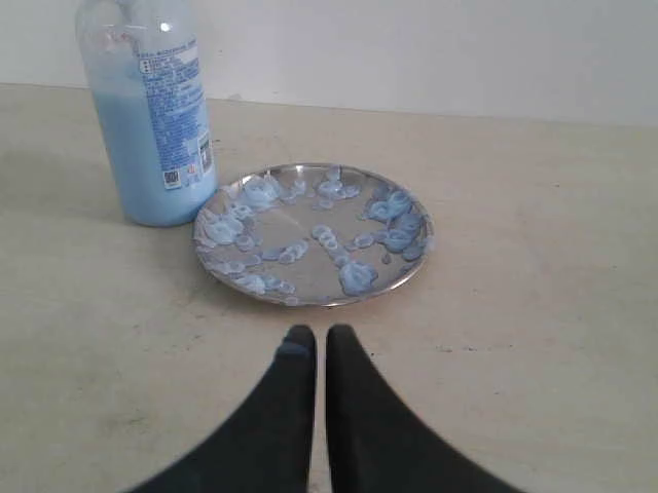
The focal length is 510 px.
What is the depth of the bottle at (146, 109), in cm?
39.3
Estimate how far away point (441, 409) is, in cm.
30.1
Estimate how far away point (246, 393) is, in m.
0.308
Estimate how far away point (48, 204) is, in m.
0.479
